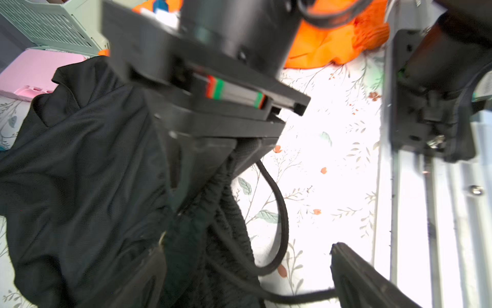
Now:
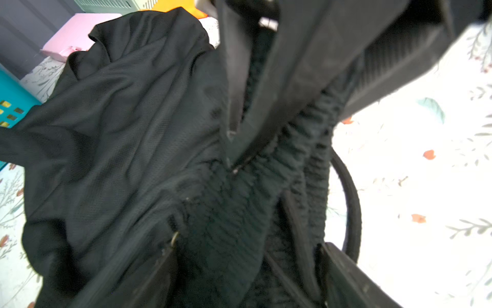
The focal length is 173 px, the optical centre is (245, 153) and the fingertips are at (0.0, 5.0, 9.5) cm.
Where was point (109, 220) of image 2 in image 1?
[98, 251]
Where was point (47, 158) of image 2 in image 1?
[27, 204]
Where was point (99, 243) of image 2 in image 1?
[91, 274]
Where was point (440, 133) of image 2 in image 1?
[330, 155]
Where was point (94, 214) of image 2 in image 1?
[83, 248]
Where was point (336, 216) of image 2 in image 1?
[271, 217]
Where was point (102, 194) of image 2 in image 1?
[89, 230]
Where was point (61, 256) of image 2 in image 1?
[59, 289]
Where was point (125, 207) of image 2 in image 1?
[111, 240]
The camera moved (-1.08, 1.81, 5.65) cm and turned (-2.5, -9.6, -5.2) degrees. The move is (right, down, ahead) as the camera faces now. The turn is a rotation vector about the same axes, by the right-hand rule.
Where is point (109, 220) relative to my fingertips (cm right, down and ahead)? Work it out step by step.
Same point in image 1: (98, 251)
Lens distortion: small
With the camera's turn undone = (98, 251) rotated by (2.5, 9.6, 5.2) degrees = (138, 220)
Shift in x = 138 - 109 = 29 px
Pixels from centre = 138 - 245 = -107 px
Depth = (focal length * move right - pixels from centre * move ahead) / shift = (173 * (-1.08) - (-107) * 5.65) / 29 = (-186.84 - (-604.55)) / 29 = 417.71 / 29 = 14.4 cm
Right of the camera: about -11.4 cm
Down from the camera: about 5.2 cm
From the fingertips = (right, down, depth) - fingertips = (-11.4, 5.2, 14.4) - (0.0, 5.0, 9.5) = (-11.4, 0.2, 4.9) cm
If I closed now, would that point be between the fingertips? no
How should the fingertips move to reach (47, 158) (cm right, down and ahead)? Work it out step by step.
Same point in image 1: (27, 204)
Lens distortion: small
With the camera's turn undone = (27, 204) rotated by (2.5, 9.6, 5.2) degrees = (88, 173)
Shift in x = 88 - 47 = 41 px
Pixels from centre = 88 - 245 = -157 px
Depth = (focal length * move right - pixels from centre * move ahead) / shift = (173 * (-1.08) - (-157) * 5.65) / 41 = (-186.84 - (-887.05)) / 41 = 700.21 / 41 = 17.1 cm
Right of the camera = (x - centre x) * depth / focal length = (47 - 245) * 17.1 / 173 = -19.6 cm
Down from the camera = (y - centre y) * depth / focal length = (158 - 153) * 17.1 / 173 = 0.5 cm
From the fingertips = (right, down, depth) - fingertips = (-19.6, 0.5, 17.1) - (0.0, 5.0, 9.5) = (-19.6, -4.5, 7.6) cm
If I closed now, would that point be between the fingertips? no
